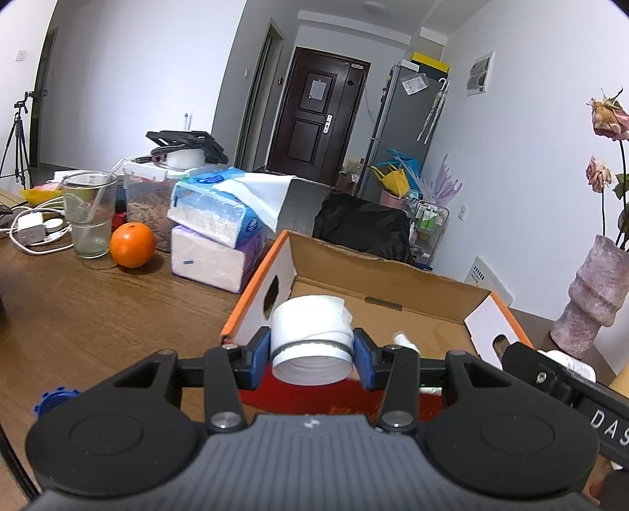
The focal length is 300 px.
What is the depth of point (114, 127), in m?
2.236
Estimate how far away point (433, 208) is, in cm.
177.9
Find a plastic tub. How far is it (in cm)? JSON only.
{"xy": [149, 183], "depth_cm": 33.8}
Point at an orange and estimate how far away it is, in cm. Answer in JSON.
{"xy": [132, 245], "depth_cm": 31.0}
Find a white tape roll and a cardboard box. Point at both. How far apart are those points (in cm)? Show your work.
White tape roll: pixel (311, 329), depth ≈ 12.8 cm
Cardboard box: pixel (444, 315), depth ≈ 40.7 cm
Difference in the image plane ≈ 20.5 cm
Depth difference = 40.7 - 12.8 = 27.9 cm
Total distance = √(difference in the image plane² + depth difference²) = √(20.5² + 27.9²) = 34.6 cm
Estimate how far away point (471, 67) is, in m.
1.725
